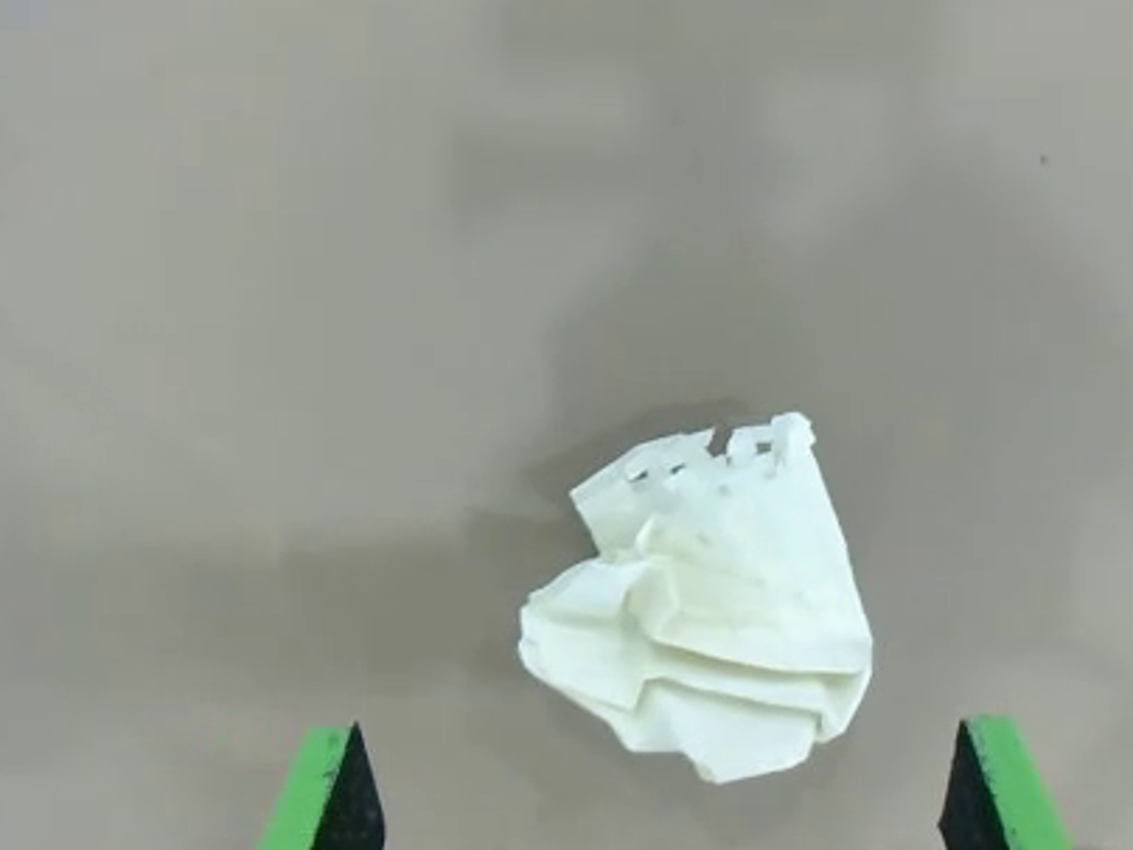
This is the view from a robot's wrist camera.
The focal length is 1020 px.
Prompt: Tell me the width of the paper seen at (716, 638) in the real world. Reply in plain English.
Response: For the paper seen at (716, 638), the width is 6.0 centimeters.

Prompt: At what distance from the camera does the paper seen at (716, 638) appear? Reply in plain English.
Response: From where the picture was taken, the paper seen at (716, 638) is about 17.4 centimeters away.

